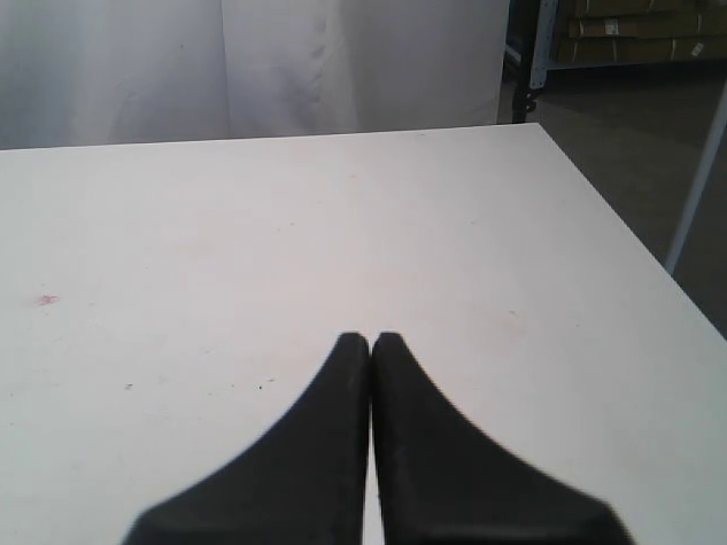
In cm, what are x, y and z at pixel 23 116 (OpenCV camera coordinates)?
(-48.6, -22.4, 80.7)

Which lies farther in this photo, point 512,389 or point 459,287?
point 459,287

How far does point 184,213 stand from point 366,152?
0.217m

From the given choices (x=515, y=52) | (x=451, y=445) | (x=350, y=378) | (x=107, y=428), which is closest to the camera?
(x=451, y=445)

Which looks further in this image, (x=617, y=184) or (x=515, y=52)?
(x=617, y=184)

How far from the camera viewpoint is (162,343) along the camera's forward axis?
0.393 m

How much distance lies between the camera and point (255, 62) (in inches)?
30.60

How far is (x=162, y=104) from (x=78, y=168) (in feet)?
0.770

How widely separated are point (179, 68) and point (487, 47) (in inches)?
18.63

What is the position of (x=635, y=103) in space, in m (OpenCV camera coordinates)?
(1.350, -0.839, 2.806)

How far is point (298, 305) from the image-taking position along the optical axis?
422 mm

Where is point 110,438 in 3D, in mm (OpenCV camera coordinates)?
(-145, 95, 331)

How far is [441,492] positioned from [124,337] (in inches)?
14.98

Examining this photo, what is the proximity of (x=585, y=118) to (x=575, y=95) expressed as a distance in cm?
32.5

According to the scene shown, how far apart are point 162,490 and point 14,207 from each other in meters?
0.381

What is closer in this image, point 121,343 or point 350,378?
point 350,378

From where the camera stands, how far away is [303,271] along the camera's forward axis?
45.6cm

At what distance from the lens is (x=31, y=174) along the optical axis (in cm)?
60.3

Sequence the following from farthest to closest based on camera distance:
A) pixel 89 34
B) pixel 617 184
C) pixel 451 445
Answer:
pixel 617 184 > pixel 89 34 > pixel 451 445

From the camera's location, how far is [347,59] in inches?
32.49

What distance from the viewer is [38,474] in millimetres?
313

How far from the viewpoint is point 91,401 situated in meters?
0.354

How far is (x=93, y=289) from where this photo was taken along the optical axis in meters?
0.443
